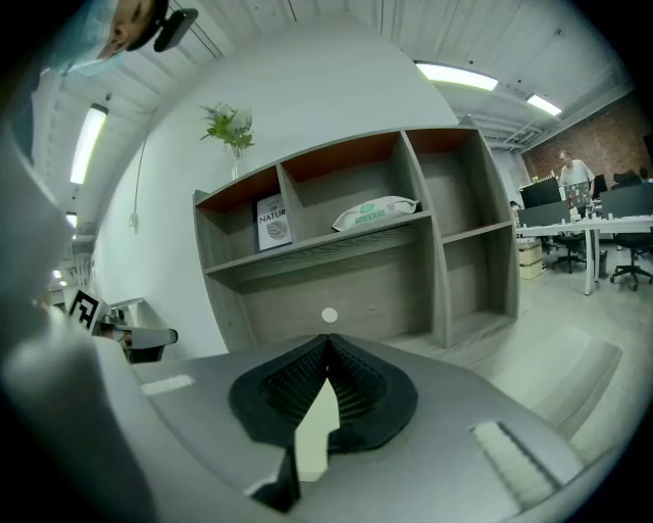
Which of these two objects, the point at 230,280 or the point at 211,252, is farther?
the point at 230,280

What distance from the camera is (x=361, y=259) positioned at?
0.447 m

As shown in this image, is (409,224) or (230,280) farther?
(230,280)

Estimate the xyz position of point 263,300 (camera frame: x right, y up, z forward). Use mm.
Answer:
(-231, -144, 498)

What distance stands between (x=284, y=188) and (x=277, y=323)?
1.406ft

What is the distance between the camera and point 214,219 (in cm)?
45.4

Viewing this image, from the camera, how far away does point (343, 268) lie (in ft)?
1.496

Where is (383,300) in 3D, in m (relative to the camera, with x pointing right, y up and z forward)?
(0.160, -0.126, 0.446)

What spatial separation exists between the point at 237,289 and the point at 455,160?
0.883m

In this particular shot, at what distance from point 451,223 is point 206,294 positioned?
37.55 inches

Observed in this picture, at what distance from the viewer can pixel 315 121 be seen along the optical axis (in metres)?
0.443

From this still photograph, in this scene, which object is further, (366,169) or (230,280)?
(230,280)

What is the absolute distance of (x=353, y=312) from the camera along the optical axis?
46.0 cm

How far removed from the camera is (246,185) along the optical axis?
37.7 cm

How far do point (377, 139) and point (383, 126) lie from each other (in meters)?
0.199

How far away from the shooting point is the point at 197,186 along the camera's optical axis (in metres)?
0.527

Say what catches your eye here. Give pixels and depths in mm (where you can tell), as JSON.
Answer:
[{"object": "plant", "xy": [230, 127]}, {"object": "shelf", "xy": [347, 245], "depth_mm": 435}, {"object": "white bag", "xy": [372, 215], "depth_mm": 327}, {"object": "book", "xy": [270, 221], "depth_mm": 450}]

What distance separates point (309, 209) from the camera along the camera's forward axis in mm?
459
